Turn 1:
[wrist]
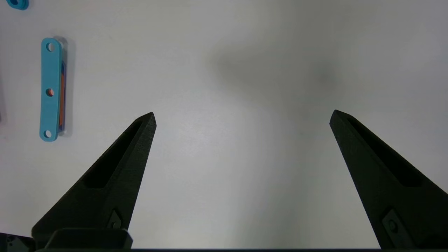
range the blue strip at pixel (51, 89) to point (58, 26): 7.2 centimeters
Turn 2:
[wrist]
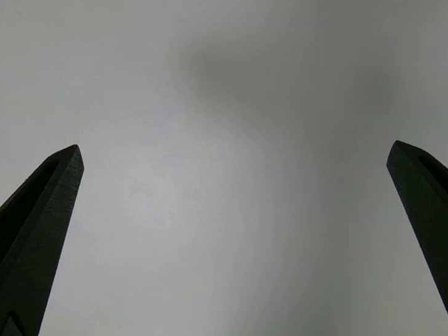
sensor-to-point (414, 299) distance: 29.8 centimeters
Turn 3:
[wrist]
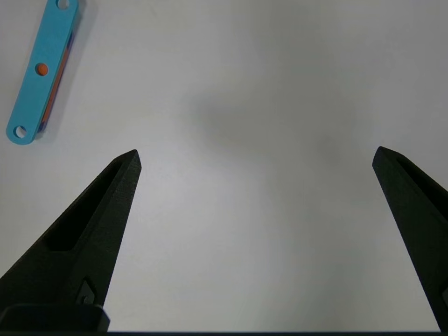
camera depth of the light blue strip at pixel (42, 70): 23.4 centimeters
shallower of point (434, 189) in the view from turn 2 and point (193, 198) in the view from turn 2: point (434, 189) in the view from turn 2
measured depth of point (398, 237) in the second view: 28.9 centimeters
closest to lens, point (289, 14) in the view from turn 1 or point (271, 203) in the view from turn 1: point (289, 14) in the view from turn 1
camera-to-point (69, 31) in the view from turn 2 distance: 26.2 centimeters
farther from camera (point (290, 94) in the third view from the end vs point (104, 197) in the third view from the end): point (290, 94) in the third view from the end
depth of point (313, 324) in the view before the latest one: 30.0 centimeters
